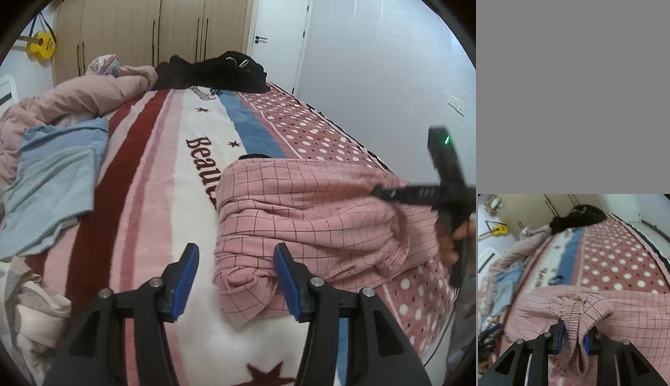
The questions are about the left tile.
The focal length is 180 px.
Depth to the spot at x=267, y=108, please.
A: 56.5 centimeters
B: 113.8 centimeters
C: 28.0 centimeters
A: 56.5 centimeters
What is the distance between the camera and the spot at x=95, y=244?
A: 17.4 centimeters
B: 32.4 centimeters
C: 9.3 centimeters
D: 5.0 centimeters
A: 17.4 centimeters
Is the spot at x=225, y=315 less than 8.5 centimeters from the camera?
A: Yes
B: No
B: No
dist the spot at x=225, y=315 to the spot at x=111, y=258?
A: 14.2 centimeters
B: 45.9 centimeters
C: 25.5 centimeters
A: 14.2 centimeters
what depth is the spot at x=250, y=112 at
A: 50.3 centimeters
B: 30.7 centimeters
A: 50.3 centimeters
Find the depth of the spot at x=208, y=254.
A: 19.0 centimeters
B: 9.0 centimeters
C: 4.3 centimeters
A: 19.0 centimeters
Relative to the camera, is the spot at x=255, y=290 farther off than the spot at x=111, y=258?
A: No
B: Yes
A: No
